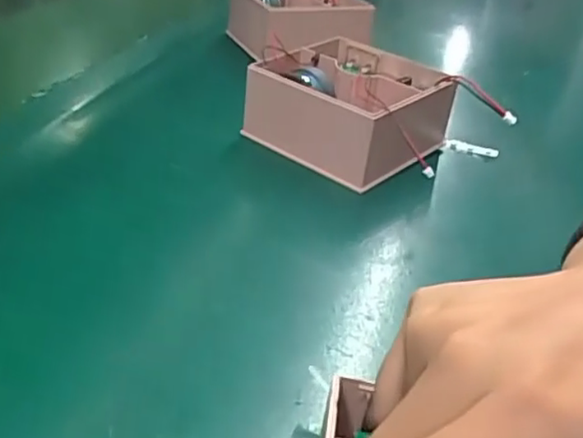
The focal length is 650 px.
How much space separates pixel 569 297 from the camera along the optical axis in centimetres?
16.3

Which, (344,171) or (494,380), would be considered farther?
(344,171)

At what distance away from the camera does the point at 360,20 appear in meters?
0.557

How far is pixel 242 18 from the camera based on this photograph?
578mm

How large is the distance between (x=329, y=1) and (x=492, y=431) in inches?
19.62

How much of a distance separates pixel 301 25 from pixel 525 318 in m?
0.431

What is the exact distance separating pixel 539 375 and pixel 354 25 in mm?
467

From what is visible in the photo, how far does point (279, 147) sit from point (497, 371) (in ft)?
0.986

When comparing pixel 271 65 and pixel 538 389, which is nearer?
pixel 538 389

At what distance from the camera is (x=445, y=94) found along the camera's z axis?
41.6 centimetres

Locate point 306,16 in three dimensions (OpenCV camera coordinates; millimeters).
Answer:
(12, -169, 540)

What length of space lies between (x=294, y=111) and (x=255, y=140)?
4.5cm

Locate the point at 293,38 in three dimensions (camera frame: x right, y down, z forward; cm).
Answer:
(0.1, -15.5, 55.4)

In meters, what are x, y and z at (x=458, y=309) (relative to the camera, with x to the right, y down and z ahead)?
(0.041, 0.022, 0.164)

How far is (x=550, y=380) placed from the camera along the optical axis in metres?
0.132

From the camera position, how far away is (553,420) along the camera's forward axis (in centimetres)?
12.8

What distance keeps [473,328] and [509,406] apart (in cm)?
2.5

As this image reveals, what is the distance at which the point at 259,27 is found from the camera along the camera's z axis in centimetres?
54.6

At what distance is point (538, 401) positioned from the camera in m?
0.130

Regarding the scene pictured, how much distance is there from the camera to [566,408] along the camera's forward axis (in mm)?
129
